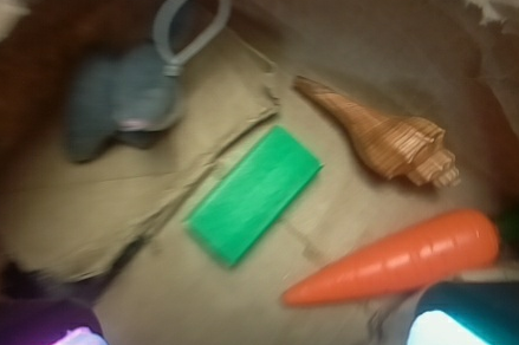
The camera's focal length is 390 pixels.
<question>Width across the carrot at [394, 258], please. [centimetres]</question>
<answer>2.3</answer>
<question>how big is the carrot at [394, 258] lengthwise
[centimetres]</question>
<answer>9.9</answer>
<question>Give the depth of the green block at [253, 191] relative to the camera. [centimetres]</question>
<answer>17.4</answer>
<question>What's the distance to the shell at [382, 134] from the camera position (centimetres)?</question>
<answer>16.7</answer>
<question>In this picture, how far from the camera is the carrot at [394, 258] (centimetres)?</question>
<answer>16.4</answer>
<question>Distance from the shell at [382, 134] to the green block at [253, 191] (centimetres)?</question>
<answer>6.1</answer>
